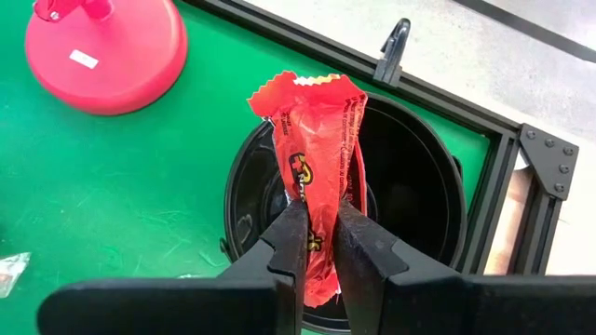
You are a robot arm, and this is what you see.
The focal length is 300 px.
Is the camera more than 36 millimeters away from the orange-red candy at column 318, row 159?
Yep.

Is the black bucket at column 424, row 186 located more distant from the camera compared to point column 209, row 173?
Nope.

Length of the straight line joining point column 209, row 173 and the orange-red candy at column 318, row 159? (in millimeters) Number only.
227

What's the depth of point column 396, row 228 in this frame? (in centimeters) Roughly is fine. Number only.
23

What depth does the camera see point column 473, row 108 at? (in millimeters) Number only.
304

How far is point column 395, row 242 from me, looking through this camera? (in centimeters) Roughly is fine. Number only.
7

